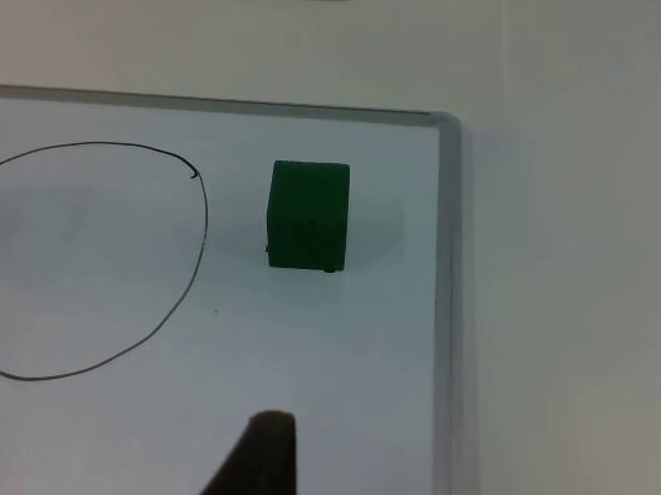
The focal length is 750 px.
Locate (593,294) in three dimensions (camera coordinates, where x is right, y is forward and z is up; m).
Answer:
(0.166, 0.477, -0.030)

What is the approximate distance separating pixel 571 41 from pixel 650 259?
257 mm

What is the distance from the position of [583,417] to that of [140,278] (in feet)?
0.92

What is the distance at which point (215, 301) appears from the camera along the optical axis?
0.47m

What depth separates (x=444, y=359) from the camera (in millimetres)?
440

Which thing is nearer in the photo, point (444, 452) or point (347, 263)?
point (444, 452)

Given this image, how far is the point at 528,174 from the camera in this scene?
0.55 metres

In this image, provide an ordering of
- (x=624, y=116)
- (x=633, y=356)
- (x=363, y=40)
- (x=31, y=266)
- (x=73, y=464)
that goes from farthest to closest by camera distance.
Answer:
(x=363, y=40), (x=624, y=116), (x=31, y=266), (x=633, y=356), (x=73, y=464)

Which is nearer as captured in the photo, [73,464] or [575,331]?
[73,464]

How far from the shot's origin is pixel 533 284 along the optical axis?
1.580 feet

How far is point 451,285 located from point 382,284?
0.04 m

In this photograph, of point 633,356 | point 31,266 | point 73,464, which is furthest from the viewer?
point 31,266

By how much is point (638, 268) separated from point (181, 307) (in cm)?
29.4

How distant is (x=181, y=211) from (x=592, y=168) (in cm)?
29.9

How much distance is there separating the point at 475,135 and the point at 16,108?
0.36 metres

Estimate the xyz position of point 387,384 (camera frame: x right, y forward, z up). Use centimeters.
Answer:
(3.2, 42.8, -7.8)

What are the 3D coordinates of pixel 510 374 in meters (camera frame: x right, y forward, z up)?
(0.104, 0.435, -0.074)

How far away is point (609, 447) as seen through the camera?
0.41 m

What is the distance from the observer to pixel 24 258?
493 millimetres

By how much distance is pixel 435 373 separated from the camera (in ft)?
1.42

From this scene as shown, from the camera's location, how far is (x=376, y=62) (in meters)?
0.65

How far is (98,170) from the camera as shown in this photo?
0.55m

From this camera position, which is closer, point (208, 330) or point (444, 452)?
point (444, 452)
